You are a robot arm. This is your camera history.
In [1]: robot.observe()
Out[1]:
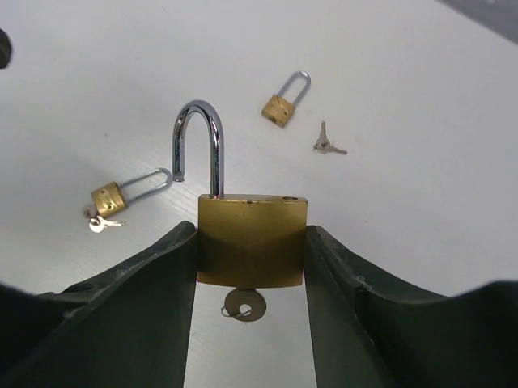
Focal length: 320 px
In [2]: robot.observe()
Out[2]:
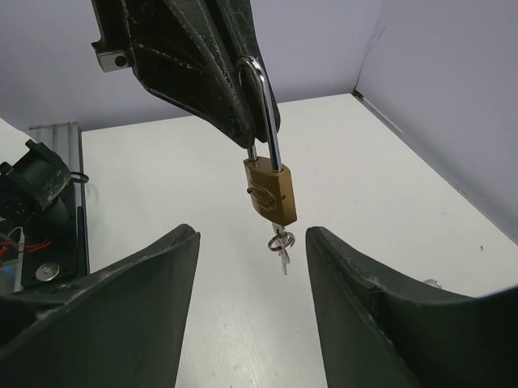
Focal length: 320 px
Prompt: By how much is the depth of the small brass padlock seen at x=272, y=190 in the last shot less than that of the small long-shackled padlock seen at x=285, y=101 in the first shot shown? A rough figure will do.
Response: 22 centimetres

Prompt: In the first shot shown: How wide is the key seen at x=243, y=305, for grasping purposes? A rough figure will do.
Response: About 2 centimetres

